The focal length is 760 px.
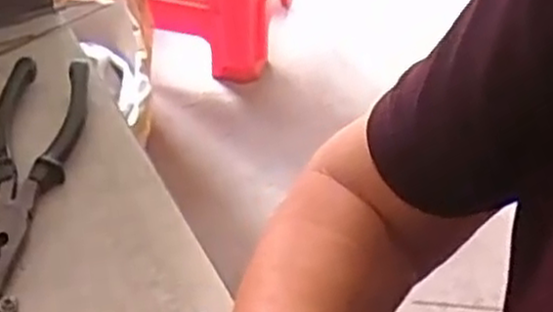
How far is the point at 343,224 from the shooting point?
344 millimetres

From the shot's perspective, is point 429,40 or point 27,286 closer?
point 27,286

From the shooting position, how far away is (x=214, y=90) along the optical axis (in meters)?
1.711

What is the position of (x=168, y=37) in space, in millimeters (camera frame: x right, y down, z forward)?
(-238, -261, 1672)

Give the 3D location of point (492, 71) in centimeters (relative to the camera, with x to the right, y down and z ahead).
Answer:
(8.3, -3.2, 29.9)

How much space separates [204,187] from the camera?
5.187 feet

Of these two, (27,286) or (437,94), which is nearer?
(437,94)

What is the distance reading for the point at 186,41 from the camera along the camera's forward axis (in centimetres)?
171.1

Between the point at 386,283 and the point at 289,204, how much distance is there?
58mm

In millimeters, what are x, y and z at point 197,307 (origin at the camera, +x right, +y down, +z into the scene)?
(-40, 77, 387)

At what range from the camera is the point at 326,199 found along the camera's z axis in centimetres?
35.3

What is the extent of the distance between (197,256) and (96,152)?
0.329 ft

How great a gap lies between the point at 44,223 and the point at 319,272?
171 mm

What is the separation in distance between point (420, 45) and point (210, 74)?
1.027 meters

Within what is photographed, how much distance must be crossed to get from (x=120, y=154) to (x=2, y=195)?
76 millimetres

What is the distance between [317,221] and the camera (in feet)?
1.128

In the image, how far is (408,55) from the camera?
249.4cm

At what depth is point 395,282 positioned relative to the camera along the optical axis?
367 mm

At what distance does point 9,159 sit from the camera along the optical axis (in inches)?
16.56

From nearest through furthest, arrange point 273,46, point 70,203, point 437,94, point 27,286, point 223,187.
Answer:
1. point 437,94
2. point 27,286
3. point 70,203
4. point 223,187
5. point 273,46

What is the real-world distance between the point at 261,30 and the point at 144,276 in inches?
54.51

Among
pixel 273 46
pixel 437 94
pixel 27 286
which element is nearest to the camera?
pixel 437 94
